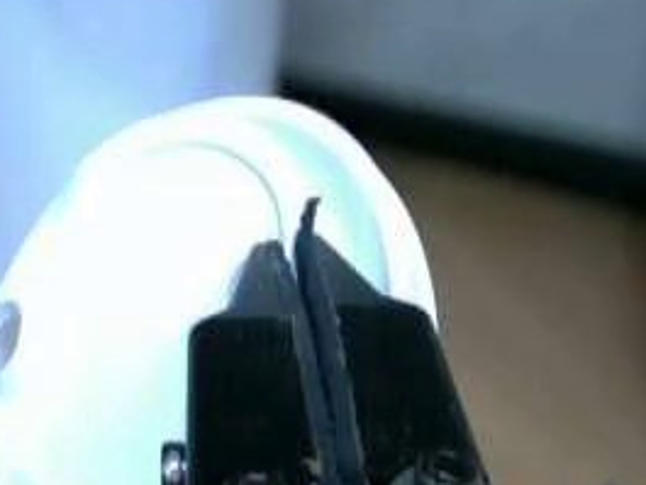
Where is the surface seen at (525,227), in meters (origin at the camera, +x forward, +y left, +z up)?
(0.985, -0.237, 0.012)

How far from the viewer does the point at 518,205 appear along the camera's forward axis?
3.376 ft

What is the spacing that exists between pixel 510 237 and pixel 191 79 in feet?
1.48

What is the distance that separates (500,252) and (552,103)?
19.4cm

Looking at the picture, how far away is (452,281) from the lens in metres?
0.87

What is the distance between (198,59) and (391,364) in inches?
23.02

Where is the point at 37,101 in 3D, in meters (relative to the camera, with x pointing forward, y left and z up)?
(0.641, 0.242, 0.090)

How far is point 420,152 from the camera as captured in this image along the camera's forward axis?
43.79 inches

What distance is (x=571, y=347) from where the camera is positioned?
80.1 centimetres

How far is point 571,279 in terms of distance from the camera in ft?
2.95

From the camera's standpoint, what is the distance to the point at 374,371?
111 millimetres

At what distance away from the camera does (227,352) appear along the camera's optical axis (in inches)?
4.37

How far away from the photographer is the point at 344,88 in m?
1.13

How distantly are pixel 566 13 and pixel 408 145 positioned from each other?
0.23m
